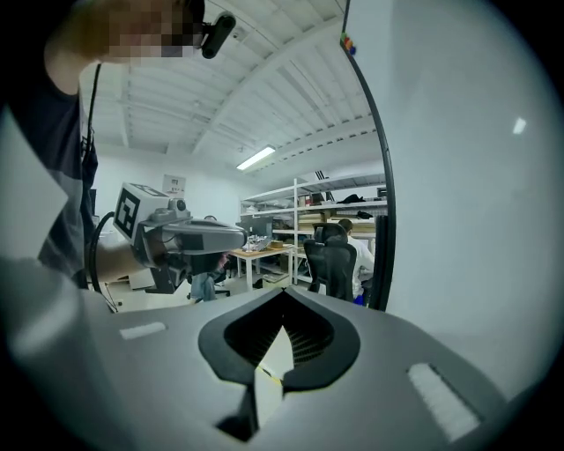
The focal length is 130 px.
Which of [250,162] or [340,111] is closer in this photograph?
[340,111]

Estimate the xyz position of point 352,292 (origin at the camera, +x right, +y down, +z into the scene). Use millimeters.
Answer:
(536, 535, 907)

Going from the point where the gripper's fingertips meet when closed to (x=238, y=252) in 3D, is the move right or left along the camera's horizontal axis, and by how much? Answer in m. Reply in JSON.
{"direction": "left", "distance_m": 0.609}

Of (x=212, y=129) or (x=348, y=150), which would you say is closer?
(x=212, y=129)

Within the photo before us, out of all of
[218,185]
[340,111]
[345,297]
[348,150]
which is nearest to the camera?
[345,297]

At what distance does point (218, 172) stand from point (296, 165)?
1918 mm

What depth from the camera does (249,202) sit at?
3.61m

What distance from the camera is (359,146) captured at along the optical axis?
2.09 metres

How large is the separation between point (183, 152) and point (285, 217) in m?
3.29

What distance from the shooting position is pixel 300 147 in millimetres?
2426

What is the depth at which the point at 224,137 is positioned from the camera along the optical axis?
86.76 inches

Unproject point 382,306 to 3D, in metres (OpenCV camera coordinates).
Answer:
(0.181, 0.149, 0.187)

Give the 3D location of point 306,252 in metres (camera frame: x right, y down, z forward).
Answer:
(0.209, 0.254, 1.186)

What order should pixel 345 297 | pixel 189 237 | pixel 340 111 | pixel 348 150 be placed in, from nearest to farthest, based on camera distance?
pixel 189 237
pixel 345 297
pixel 340 111
pixel 348 150

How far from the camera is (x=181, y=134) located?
190.8 centimetres

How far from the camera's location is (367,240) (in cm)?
153.7

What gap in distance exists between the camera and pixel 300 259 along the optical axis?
8.007ft

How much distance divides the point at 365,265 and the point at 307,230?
1.23 metres

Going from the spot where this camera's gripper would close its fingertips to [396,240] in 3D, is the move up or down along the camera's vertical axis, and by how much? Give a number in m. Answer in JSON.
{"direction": "up", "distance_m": 0.027}

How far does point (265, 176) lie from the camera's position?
3724mm

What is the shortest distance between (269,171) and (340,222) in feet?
9.46

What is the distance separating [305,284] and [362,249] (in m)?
1.51

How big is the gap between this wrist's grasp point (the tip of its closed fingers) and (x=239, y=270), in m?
2.78

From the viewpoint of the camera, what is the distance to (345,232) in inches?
35.60

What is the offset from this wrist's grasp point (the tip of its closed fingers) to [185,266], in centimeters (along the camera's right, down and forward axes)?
(-14.2, 1.1, 6.5)

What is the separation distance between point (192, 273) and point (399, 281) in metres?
0.34

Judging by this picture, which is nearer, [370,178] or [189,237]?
[189,237]
